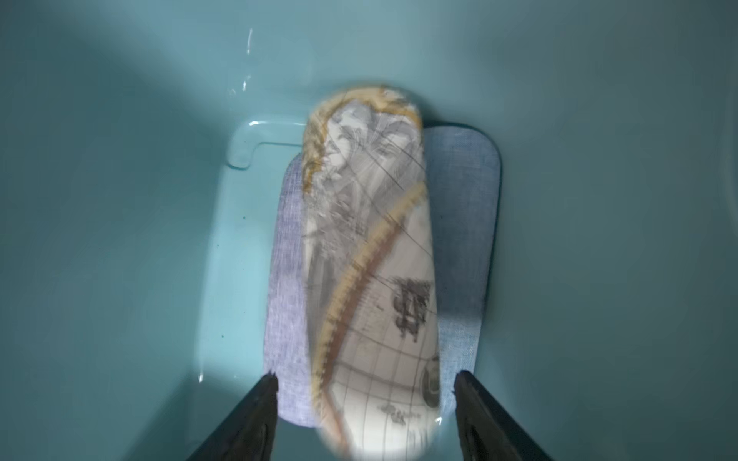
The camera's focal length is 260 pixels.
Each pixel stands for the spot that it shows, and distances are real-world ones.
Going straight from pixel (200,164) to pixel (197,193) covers 18 millimeters.
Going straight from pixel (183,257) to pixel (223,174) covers 63 millimeters.
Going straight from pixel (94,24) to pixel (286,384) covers 203 millimeters.
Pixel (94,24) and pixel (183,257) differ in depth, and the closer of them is pixel (94,24).
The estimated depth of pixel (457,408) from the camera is 92 millimeters.
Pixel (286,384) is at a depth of 190 millimeters.
